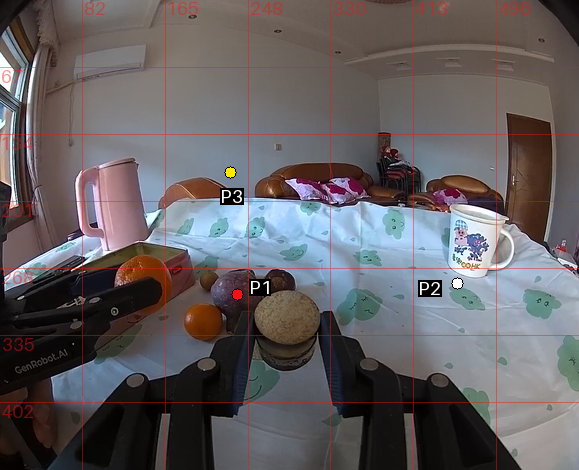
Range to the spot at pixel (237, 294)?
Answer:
~21.6 centimetres
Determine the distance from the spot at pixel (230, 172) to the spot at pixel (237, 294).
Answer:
~271.9 centimetres
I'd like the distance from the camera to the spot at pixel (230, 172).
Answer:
~273.3 centimetres
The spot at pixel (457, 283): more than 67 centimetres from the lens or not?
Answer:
no
